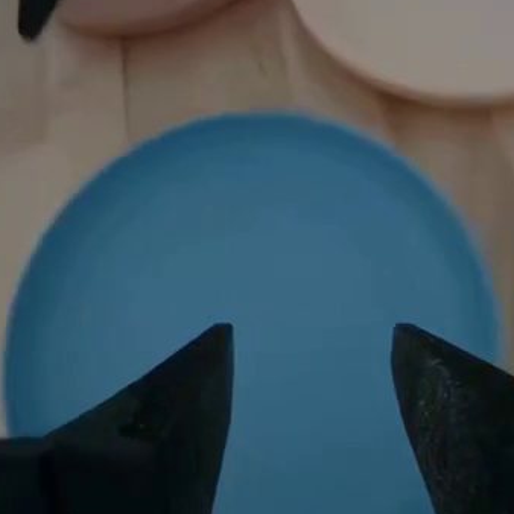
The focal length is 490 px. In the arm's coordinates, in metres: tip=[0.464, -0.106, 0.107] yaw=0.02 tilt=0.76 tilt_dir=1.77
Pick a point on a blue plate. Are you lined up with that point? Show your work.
Blue plate: at (242, 247)
Where the gripper would land, going straight down: (344, 405)
Offset right in the image: about -0.044 m
Offset up in the image: about 0.072 m
Image right, in the arm's axes = (cos(yaw), sin(yaw)) = (cos(0.02), sin(0.02)) = (1.000, 0.020)
Image up, in the arm's axes = (-sin(yaw), cos(yaw)) = (-0.020, 1.000)
Move = offset right * image right + offset up * image up = -0.044 * (1.000, 0.020) + 0.072 * (-0.020, 1.000) = (-0.045, 0.071) m
New position = tip + move = (0.464, -0.106) + (-0.045, 0.071) = (0.419, -0.035) m
Distance to move = sqrt((-0.045)^2 + 0.071^2) = 0.084 m
Lined up (within 0.02 m)? 0.084 >= 0.02, so no
